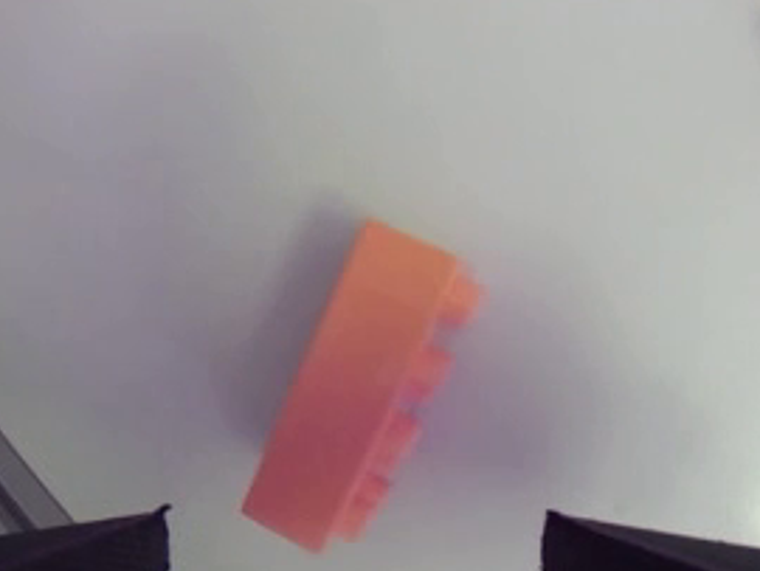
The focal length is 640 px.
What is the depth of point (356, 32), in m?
0.14
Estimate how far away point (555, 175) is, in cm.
13.2
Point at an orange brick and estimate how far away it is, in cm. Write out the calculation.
Position in the image: (361, 383)
Edges: (298, 542), (428, 242)
Span in the image = √((428 − 298)² + (542 − 242)²) = 327 px
True span ≈ 6.2 cm
Distance = focal length × true span / span in the image = 640 × 6.2 / 327 = 12.1 cm
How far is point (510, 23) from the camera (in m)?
0.13
